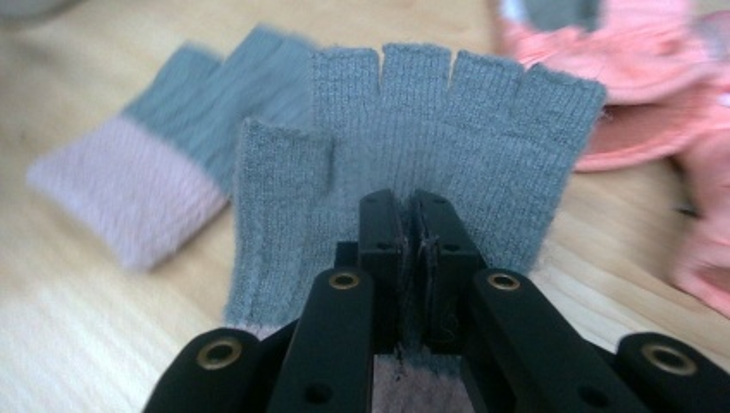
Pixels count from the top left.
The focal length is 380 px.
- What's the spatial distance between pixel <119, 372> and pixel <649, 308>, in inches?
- 9.0 in
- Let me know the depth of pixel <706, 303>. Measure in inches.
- 6.5 in
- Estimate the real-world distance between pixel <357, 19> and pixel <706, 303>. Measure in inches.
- 9.8 in
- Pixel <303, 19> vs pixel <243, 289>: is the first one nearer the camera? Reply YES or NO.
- NO
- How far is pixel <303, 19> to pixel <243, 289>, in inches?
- 8.2 in
